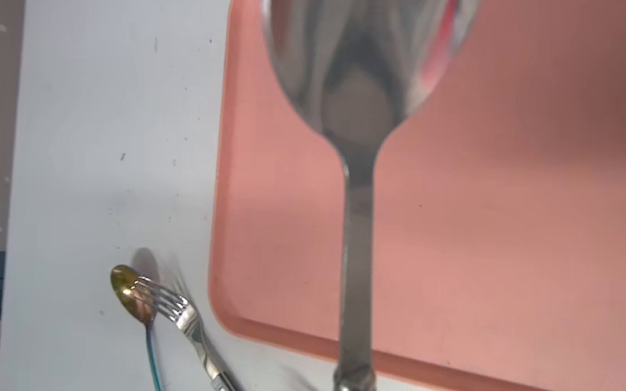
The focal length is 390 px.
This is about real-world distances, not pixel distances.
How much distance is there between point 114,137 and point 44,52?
0.162 m

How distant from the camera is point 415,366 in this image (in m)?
0.240

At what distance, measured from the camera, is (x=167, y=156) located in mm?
369

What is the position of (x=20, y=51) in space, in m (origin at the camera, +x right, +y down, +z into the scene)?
(-0.378, -0.173, 0.557)

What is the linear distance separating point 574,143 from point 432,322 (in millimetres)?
127

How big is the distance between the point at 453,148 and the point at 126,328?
0.332 metres

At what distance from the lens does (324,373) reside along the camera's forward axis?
273mm

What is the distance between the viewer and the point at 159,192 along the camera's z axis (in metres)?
0.371

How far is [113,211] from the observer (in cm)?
40.2

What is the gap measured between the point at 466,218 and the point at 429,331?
7.1cm

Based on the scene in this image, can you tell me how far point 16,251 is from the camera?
483 millimetres

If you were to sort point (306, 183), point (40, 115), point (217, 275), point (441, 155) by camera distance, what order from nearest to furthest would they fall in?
point (441, 155)
point (306, 183)
point (217, 275)
point (40, 115)

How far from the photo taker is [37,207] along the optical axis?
1.536 ft

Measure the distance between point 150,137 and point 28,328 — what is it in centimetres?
26.5

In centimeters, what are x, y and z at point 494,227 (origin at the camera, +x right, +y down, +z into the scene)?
(10.9, 1.8, 22.2)

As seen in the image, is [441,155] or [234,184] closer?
[441,155]

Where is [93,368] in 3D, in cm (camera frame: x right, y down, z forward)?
(-21.6, 16.1, 40.1)

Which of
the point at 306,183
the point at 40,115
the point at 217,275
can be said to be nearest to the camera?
the point at 306,183

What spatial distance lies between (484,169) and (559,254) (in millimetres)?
61

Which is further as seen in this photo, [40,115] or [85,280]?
[40,115]

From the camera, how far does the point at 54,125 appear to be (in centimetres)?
46.1

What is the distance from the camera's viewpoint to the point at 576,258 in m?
0.200
